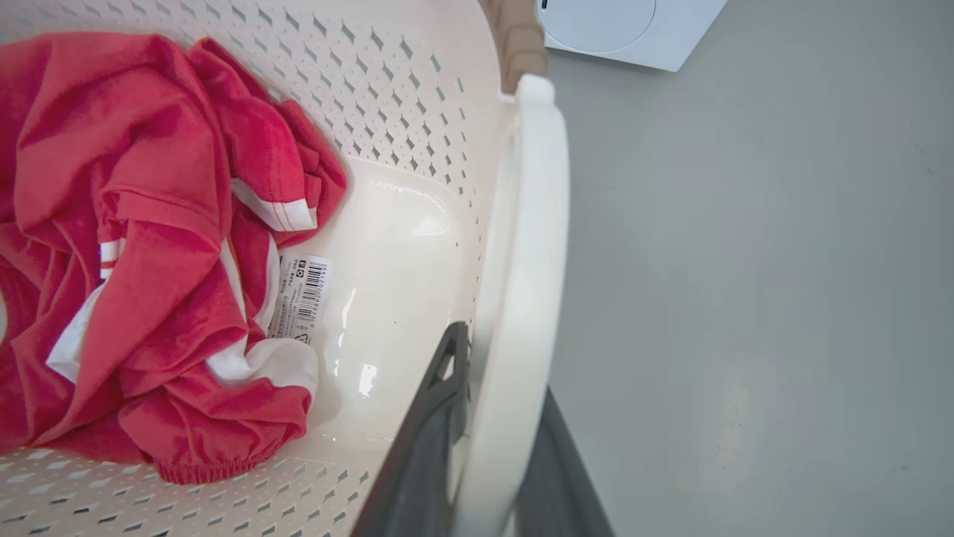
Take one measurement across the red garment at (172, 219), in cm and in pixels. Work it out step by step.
Real size ≈ 18.4 cm
Opposite edges: (172, 43), (172, 480)
Size in the image = 480 − 43 = 437 px
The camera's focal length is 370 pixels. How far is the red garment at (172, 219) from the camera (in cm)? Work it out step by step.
Distance from the camera = focal length × real size / size in the image = 370 × 18.4 / 437 = 15.6 cm
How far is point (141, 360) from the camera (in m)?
0.146
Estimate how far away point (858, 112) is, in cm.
21.1
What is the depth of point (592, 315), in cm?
20.6
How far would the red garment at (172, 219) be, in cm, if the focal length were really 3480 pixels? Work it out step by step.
Distance from the camera = focal length × real size / size in the image = 3480 × 18.4 / 437 = 146.5 cm
